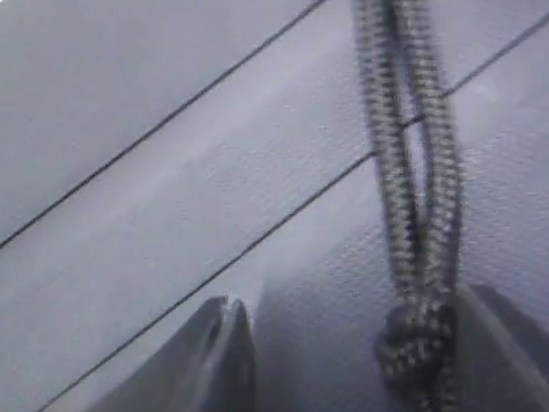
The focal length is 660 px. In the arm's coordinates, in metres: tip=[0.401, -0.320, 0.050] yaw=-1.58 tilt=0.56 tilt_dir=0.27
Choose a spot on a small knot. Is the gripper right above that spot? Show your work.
Small knot: at (414, 344)
Going straight down, the gripper lands at: (362, 368)
Offset right in the image ≈ 0.010 m
Offset up in the image ≈ 0.005 m
Image right, in the arm's axes = (cos(yaw), sin(yaw)) = (cos(-1.58), sin(-1.58)) = (-0.009, -1.000)
Image up, in the arm's axes = (-sin(yaw), cos(yaw)) = (1.000, -0.009)
Move = offset right × image right + offset up × image up = 0.010 × (-0.009, -1.000) + 0.005 × (1.000, -0.009) = (0.005, -0.010) m
Target = tip + move = (0.401, -0.320) + (0.005, -0.010) = (0.406, -0.330) m
Length of the move = √(0.005² + (-0.010)²) = 0.011 m
Lined up (within 0.02 m)? 0.011 < 0.02, so yes
